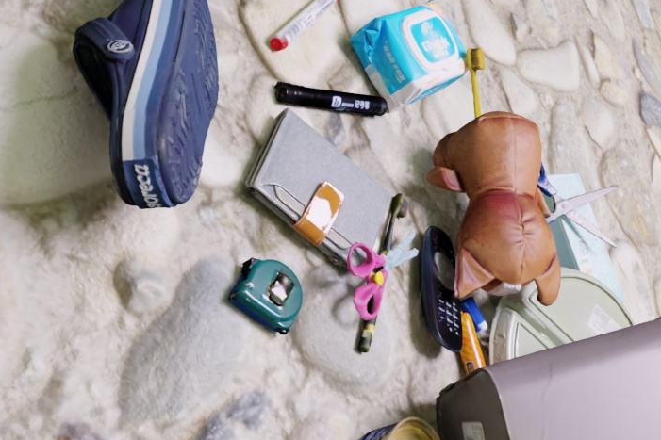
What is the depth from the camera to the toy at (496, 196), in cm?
88.3
